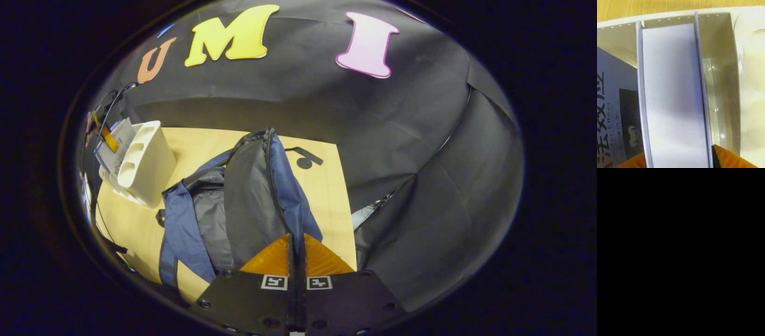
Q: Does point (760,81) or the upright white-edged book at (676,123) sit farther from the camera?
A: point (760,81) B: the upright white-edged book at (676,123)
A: A
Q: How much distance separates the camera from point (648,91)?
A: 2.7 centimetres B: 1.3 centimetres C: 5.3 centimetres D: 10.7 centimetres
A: D
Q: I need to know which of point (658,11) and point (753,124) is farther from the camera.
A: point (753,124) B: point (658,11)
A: B
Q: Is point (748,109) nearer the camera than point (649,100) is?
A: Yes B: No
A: B
